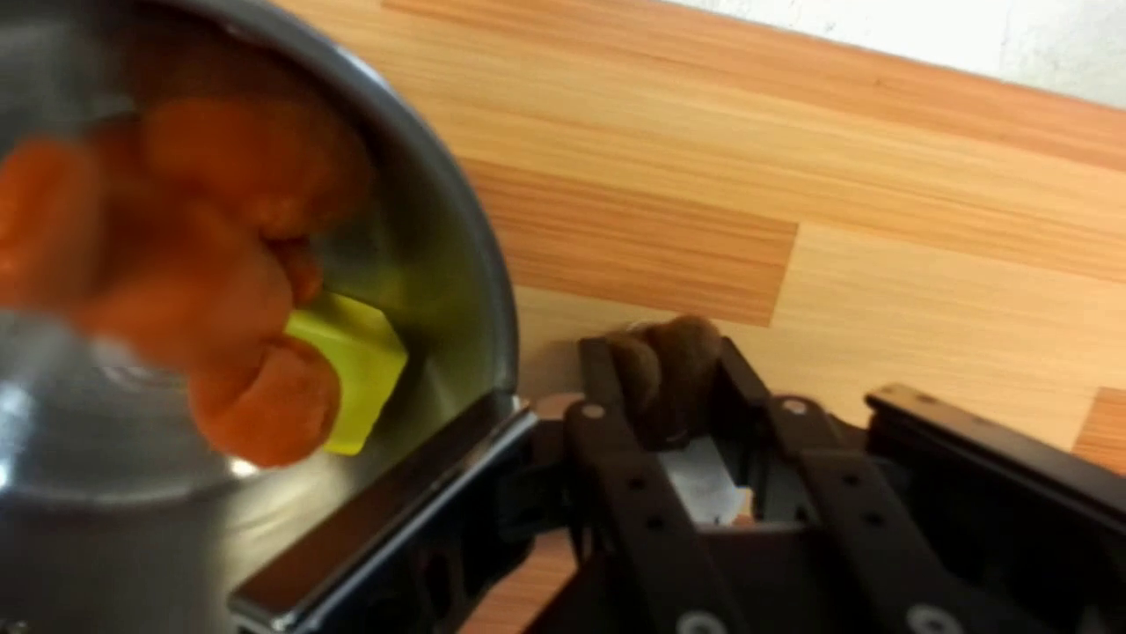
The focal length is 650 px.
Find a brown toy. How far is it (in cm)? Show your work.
Pixel: (264, 397)
Edges: (247, 350), (291, 462)
Apparent span = sqrt((291 - 247)^2 + (462 - 350)^2) = 120 px
Actual span ≈ 2.8 cm
Distance = focal length * actual span / apparent span = 650 * 2.8 / 120 = 15.2 cm
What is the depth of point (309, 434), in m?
0.15
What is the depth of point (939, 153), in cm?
17.8
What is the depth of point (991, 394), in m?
0.20
